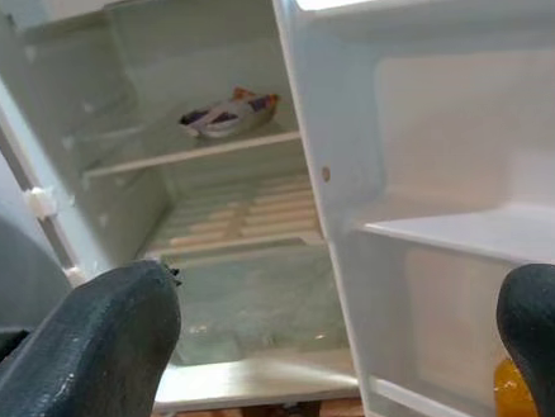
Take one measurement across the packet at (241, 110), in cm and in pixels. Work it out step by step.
Actual size ≈ 14.6 cm
Edge pixels: (192, 135), (274, 94)
Size in the image = √((274 − 192)² + (135 − 94)²) = 92 px
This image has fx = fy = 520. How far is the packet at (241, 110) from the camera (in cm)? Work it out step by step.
Distance from the camera = focal length × actual size / size in the image = 520 × 14.6 / 92 = 82.5 cm
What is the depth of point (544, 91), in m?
0.400
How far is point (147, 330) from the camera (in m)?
0.085
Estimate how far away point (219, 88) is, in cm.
94.4
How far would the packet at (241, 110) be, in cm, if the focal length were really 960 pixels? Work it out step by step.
Distance from the camera = focal length × actual size / size in the image = 960 × 14.6 / 92 = 152.3 cm
